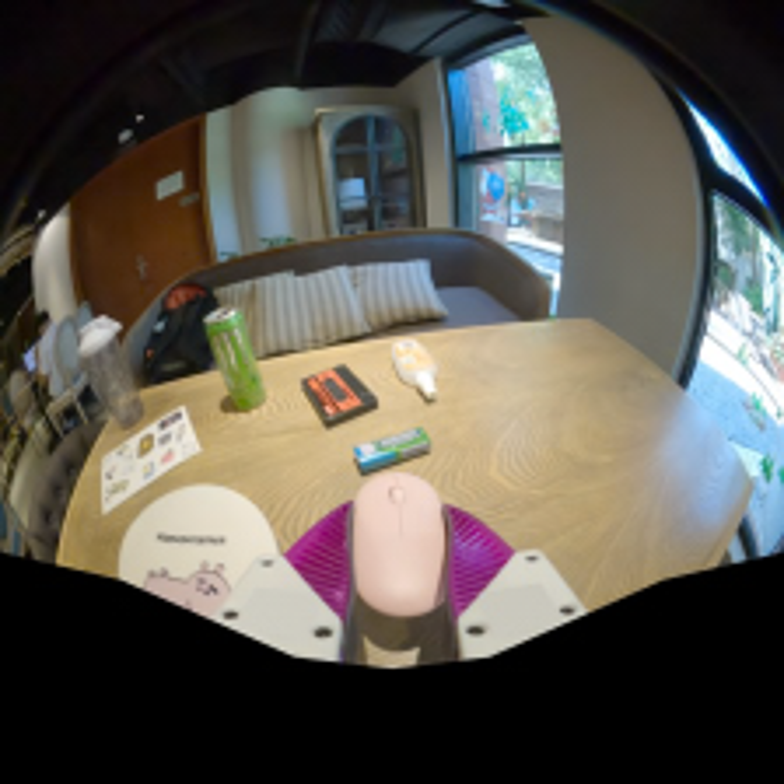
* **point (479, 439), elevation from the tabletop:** 0cm.
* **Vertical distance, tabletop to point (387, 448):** 2cm.
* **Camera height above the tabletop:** 26cm.
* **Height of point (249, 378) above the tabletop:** 5cm.
